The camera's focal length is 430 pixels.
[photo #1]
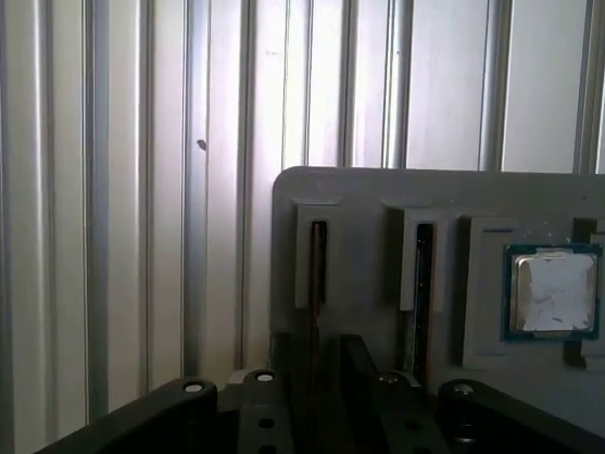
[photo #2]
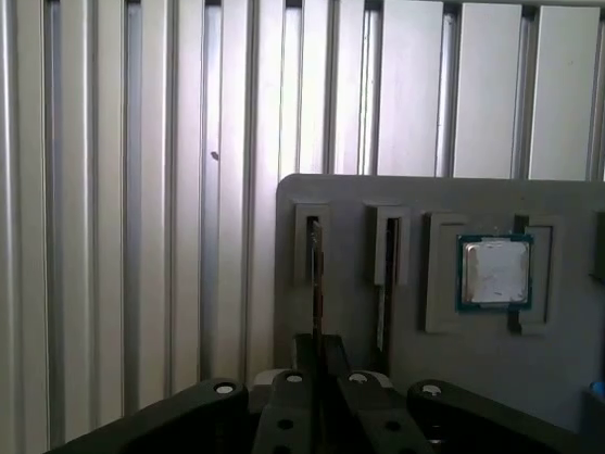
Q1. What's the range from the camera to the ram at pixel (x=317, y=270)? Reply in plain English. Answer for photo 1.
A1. About 149 mm from the camera.

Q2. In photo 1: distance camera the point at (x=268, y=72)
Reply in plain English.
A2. Around 169 mm.

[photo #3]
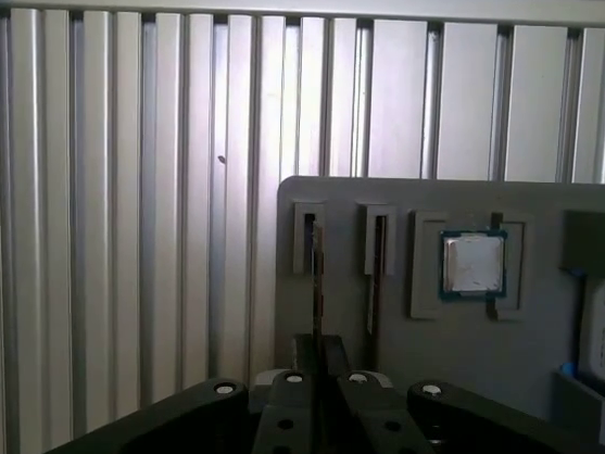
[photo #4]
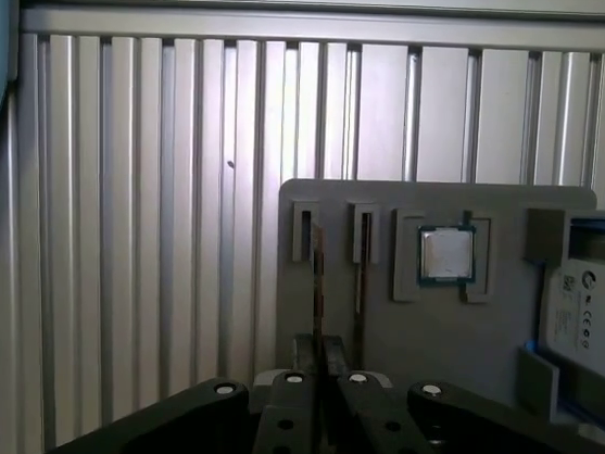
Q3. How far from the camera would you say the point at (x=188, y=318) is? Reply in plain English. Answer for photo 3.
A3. The camera is 242 mm from the point at (x=188, y=318).

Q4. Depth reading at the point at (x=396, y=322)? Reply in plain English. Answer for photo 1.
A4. Its depth is about 170 mm.

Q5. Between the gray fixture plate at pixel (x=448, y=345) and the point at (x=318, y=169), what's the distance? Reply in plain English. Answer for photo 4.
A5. Close to 143 mm.

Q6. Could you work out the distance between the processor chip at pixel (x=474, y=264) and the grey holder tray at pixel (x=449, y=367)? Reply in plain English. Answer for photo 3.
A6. ~62 mm

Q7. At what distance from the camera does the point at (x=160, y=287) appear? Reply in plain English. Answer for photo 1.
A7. 173 mm, roughly.

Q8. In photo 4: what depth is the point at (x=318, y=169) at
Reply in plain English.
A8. Close to 278 mm.

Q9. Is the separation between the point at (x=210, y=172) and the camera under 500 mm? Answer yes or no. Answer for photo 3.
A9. yes

